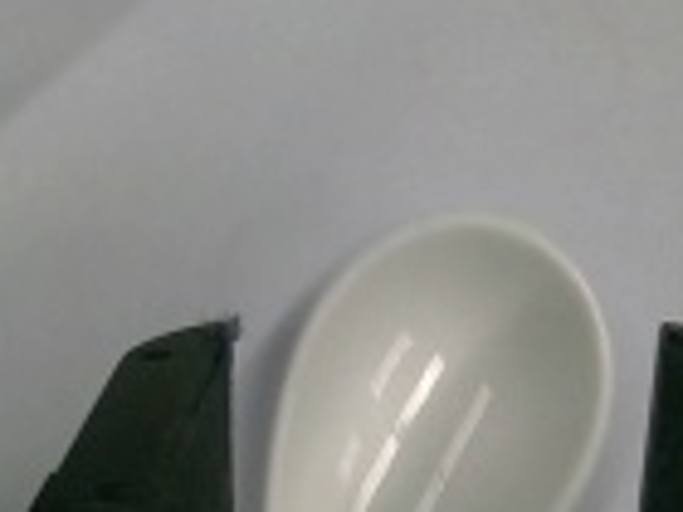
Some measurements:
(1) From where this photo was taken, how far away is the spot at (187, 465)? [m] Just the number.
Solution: 0.080
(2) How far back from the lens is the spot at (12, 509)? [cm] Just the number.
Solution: 14.4
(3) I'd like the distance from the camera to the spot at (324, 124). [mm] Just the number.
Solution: 184
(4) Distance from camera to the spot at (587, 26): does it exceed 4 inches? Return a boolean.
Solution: true
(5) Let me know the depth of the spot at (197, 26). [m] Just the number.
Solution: 0.193
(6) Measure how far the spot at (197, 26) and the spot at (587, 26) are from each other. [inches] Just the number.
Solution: 2.8
